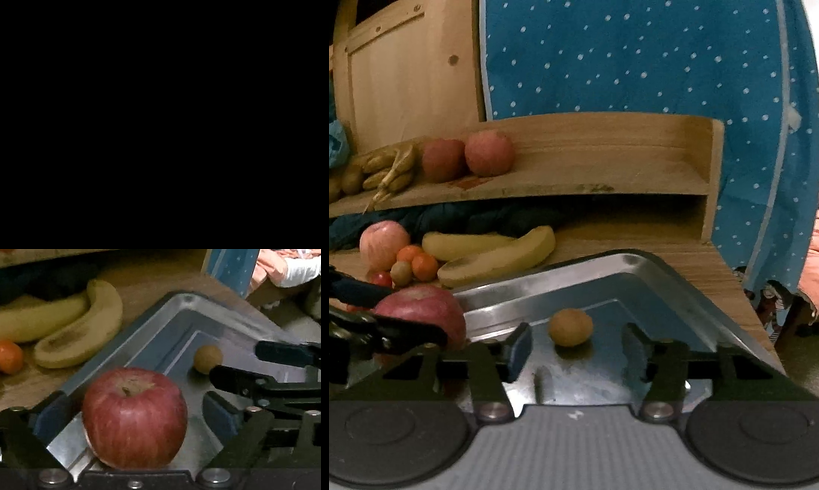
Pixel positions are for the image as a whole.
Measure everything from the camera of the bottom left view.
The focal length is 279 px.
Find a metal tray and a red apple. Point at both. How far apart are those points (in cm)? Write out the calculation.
Metal tray: pixel (169, 311), depth ≈ 30.3 cm
Red apple: pixel (134, 416), depth ≈ 14.4 cm
Difference in the image plane ≈ 7.7 cm
Depth difference = 30.3 - 14.4 = 15.9 cm
Total distance = √(difference in the image plane² + depth difference²) = √(7.7² + 15.9²) = 17.7 cm
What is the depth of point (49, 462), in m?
0.065
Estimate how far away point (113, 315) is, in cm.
25.4
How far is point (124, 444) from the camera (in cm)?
14.0
